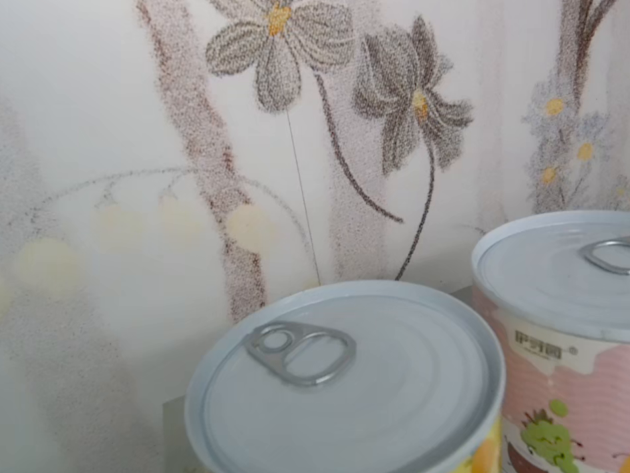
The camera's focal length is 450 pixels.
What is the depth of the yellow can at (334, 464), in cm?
8.9
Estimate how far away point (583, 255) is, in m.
0.141
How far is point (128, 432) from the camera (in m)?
0.303
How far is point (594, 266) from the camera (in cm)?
13.5
